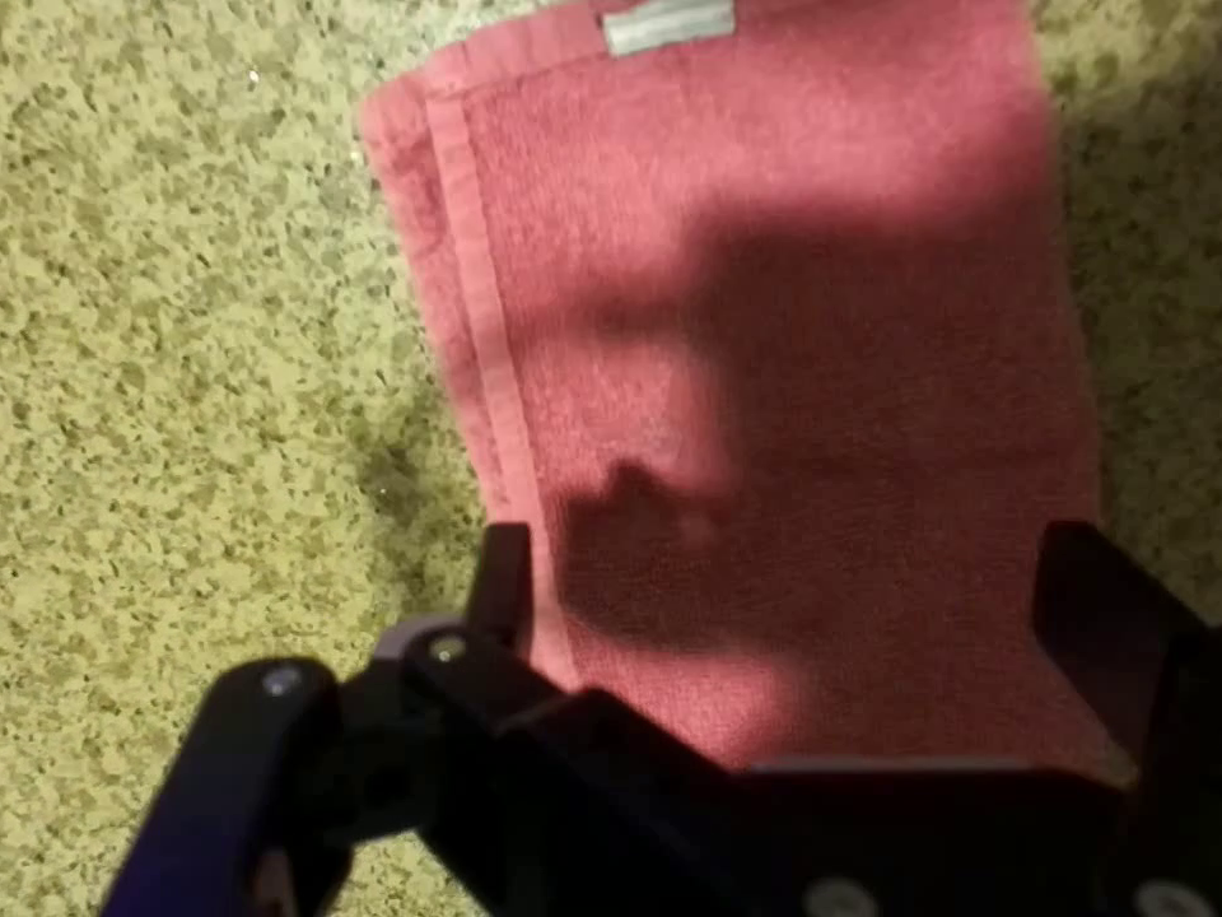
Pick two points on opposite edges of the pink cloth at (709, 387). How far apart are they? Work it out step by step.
True span ≈ 15.1 cm
Endpoints: (451, 394), (1085, 379)
Span in pixels = √((1085 − 451)² + (394 − 379)²) = 634 px
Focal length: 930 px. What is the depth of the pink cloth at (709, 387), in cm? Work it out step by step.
Distance = focal length × true span ÷ span in pixels = 930 × 15.1 ÷ 634 = 22.1 cm
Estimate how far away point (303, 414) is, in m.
0.25
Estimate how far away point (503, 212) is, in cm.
22.4
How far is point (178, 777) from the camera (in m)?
0.09
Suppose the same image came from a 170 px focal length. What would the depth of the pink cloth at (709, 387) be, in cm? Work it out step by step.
Distance = focal length × true span ÷ span in pixels = 170 × 15.1 ÷ 634 = 4.0 cm
